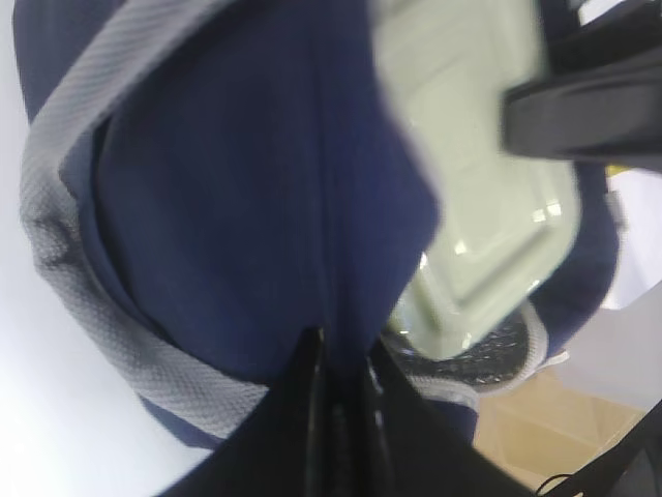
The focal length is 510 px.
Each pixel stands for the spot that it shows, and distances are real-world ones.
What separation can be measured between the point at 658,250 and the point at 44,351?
56.5cm

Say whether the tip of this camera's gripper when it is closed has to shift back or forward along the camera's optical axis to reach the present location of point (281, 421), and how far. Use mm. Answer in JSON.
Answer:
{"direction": "back", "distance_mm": 41}

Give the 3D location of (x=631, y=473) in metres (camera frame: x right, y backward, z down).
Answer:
(0.321, -0.546, 0.257)

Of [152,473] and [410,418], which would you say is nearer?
[410,418]

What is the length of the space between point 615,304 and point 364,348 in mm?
492

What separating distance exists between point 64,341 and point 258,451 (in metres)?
0.265

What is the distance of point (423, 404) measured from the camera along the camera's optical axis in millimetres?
85

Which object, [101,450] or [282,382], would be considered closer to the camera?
[282,382]

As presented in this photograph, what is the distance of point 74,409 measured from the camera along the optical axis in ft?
0.975

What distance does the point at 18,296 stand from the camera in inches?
11.08

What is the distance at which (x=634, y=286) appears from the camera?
0.524 metres

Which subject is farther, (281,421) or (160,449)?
(160,449)

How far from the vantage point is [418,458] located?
7.2cm

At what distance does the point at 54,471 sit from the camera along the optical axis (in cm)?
29.4

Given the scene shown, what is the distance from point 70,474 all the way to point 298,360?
0.272 meters

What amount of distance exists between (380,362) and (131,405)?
261 millimetres

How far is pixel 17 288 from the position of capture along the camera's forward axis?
0.922 feet

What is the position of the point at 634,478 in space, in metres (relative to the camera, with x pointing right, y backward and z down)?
(0.326, -0.548, 0.264)

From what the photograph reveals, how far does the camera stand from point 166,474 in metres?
0.322

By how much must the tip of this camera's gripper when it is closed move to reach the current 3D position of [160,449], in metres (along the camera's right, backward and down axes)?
(-0.108, -0.201, 0.101)

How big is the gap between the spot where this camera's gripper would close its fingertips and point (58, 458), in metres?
0.254

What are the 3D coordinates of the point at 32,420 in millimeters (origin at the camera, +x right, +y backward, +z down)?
(-167, -288, 106)

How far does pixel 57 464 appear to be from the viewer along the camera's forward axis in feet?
0.966
